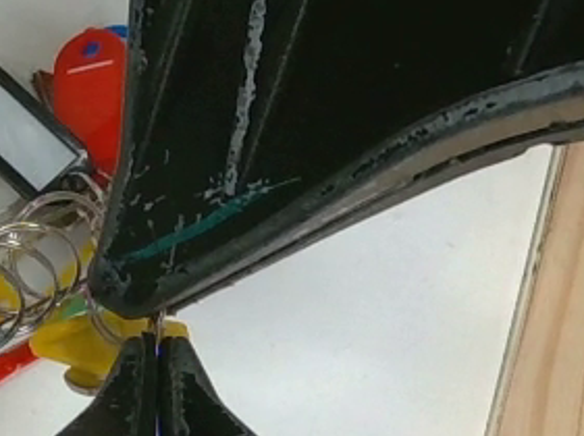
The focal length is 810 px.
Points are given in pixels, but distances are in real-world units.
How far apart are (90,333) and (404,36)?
86 millimetres

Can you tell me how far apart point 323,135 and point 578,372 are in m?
0.344

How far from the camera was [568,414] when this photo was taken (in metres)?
0.423

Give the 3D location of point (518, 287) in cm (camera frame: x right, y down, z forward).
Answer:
(11.6, 3.7, 44.3)

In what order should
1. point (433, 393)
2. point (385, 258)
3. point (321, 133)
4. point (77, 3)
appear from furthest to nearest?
point (433, 393), point (385, 258), point (77, 3), point (321, 133)

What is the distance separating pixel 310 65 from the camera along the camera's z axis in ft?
0.388

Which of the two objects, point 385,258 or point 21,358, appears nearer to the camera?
point 21,358

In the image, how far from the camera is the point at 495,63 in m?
0.104

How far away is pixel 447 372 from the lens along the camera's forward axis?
0.410 m

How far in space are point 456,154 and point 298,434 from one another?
0.788 ft

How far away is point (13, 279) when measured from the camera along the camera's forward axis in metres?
0.210

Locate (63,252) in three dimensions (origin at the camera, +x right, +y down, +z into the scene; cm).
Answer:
(-6.4, 1.0, 22.1)

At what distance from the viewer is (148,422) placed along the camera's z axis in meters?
0.099

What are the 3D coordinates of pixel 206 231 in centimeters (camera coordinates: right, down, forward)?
(-1.4, 0.2, 13.1)

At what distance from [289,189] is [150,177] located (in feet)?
0.091

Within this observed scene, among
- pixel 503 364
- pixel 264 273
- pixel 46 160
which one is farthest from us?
pixel 503 364

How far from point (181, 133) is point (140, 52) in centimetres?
1.5

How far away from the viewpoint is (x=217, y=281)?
0.457 ft

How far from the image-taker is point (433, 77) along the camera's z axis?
0.358ft

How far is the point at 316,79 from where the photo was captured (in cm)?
11.8

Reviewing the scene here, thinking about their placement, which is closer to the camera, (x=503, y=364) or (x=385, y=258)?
(x=385, y=258)

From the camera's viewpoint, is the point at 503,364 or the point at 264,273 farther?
the point at 503,364

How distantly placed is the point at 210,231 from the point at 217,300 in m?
0.159
